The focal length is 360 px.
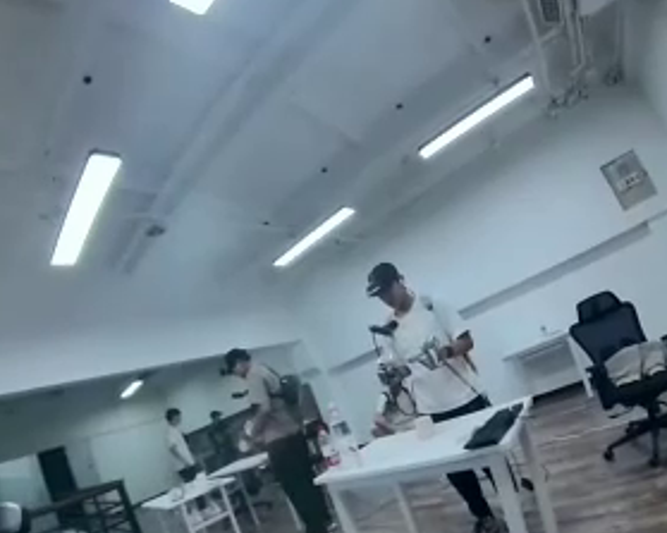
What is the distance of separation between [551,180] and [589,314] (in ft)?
8.623

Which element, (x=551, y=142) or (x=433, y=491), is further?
(x=551, y=142)

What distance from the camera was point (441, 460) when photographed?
1.276 meters

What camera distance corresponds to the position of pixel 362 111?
13.694 feet

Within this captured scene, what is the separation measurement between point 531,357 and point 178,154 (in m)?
5.195

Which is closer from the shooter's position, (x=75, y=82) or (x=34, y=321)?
(x=75, y=82)

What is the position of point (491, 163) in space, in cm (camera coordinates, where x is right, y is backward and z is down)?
(226.0, -524.8, -152.8)

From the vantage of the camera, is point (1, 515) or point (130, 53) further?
point (130, 53)

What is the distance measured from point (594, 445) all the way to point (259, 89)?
13.648ft

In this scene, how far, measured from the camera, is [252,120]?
3.354m

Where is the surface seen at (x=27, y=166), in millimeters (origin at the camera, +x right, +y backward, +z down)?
(-2836, -2829, -1135)

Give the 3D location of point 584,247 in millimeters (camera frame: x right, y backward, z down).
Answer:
(3326, -4549, -388)

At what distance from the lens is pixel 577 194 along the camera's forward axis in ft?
15.148

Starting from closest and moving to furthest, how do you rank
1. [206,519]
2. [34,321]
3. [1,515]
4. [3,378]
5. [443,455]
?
[1,515], [443,455], [206,519], [3,378], [34,321]

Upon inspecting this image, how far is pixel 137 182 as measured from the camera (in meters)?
3.748

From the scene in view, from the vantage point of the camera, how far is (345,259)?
6557 mm

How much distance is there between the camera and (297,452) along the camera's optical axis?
2876 millimetres

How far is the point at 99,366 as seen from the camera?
3826 millimetres

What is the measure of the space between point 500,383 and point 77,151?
236.40 inches

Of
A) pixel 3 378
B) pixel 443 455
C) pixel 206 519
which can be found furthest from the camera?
pixel 3 378

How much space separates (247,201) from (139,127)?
5.945ft

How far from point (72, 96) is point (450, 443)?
366.7 cm

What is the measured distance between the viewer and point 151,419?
20.544 ft
